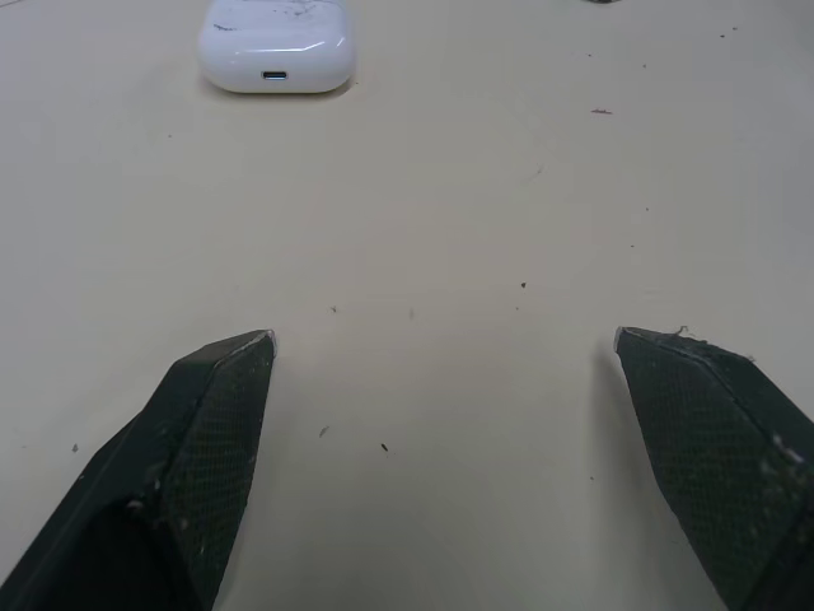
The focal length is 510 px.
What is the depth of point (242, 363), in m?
0.08
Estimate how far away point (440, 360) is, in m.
0.11
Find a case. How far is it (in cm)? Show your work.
Location: (276, 47)
Opposite edges: (199, 47), (352, 47)
Size in the image = 352 - 199 = 153 px
Real size ~ 4.8 cm
Depth = focal length * real size / size in the image = 510 * 4.8 / 153 = 16.0 cm
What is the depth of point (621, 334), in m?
0.10
